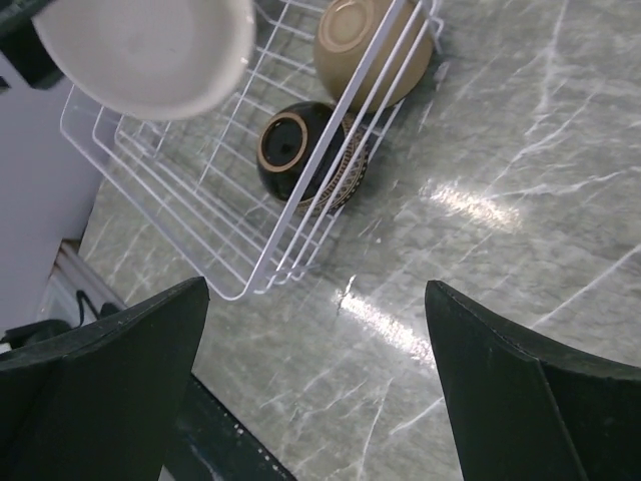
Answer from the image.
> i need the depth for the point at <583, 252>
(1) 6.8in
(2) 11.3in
2
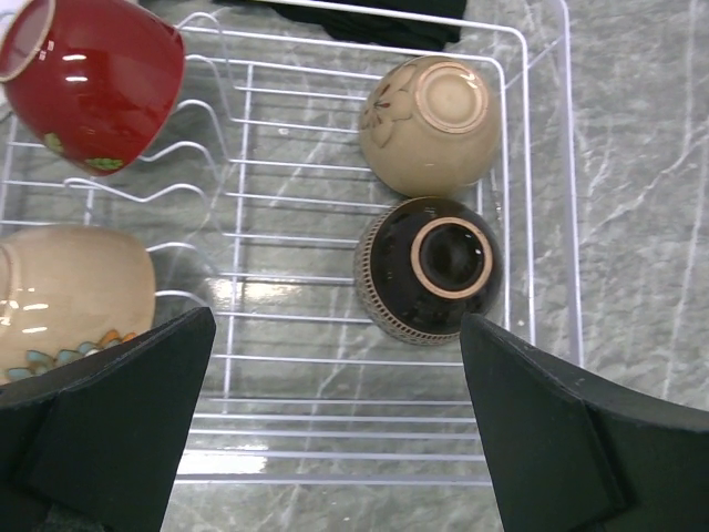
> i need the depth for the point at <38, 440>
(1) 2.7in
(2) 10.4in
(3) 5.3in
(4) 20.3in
1
